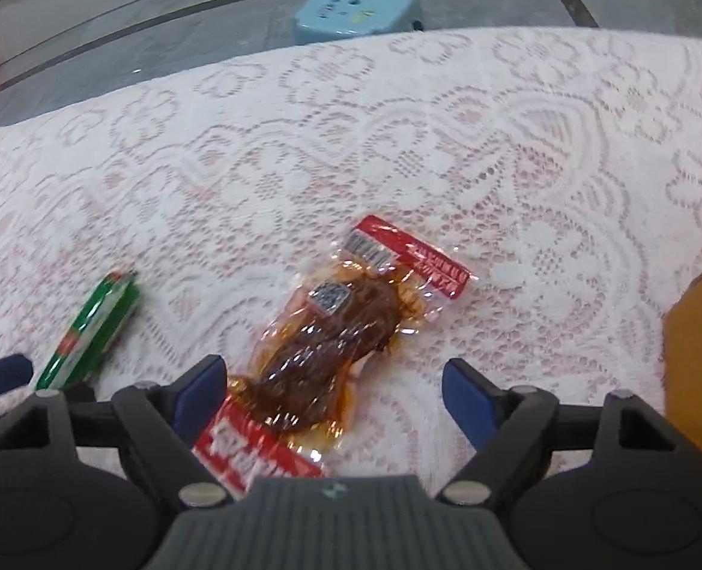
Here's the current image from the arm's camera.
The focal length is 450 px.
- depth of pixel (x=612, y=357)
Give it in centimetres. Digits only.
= 16.3
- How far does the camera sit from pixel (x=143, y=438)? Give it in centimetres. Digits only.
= 7.0
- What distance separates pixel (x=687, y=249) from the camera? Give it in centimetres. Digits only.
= 16.7
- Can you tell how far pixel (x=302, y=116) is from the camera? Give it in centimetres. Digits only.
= 25.5
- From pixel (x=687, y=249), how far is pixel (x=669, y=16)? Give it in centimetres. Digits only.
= 109.7
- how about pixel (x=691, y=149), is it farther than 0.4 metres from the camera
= No.
